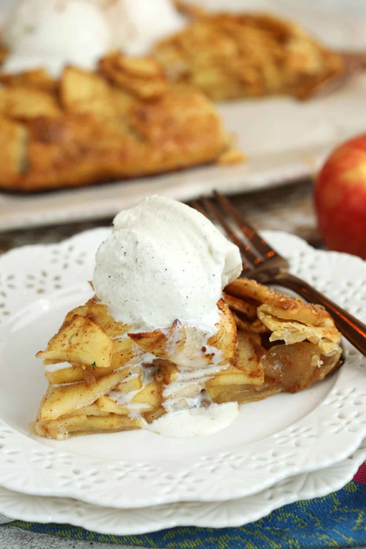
The fork tine @ 229,233 appears at a camera distance of 500 mm.
Seen from the camera, the scoop of vanilla ice cream @ 164,266 lies at a depth of 387 mm.
For the scoop of vanilla ice cream @ 164,266, the width is 56 mm.
